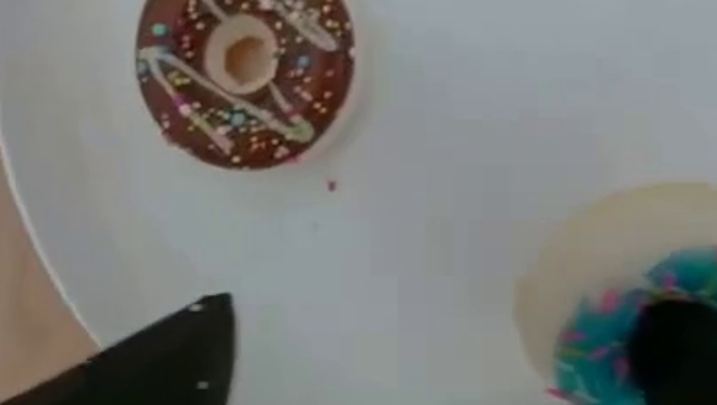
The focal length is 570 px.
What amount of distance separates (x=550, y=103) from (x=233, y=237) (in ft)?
0.262

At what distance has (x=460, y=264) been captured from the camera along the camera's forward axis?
0.136 meters

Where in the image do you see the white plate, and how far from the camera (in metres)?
[513, 39], 0.128 metres

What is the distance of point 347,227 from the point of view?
0.137 m

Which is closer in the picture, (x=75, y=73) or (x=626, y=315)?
(x=626, y=315)

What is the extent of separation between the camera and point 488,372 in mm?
139

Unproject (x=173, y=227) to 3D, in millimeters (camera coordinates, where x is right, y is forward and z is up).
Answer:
(-43, 135, -6)

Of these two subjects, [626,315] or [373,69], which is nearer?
[626,315]

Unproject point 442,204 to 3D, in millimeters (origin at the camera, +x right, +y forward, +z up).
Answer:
(20, 134, 0)

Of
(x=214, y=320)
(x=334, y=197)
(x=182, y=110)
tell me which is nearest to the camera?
(x=214, y=320)

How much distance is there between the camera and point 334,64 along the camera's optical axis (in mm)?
113

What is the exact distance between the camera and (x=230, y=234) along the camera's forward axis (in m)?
0.137

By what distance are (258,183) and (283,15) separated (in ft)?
0.132

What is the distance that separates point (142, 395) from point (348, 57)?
0.237 ft

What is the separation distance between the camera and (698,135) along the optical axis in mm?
128

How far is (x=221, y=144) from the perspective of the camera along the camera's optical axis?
4.63 inches

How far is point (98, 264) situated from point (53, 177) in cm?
2.2

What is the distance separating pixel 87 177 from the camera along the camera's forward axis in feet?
0.429
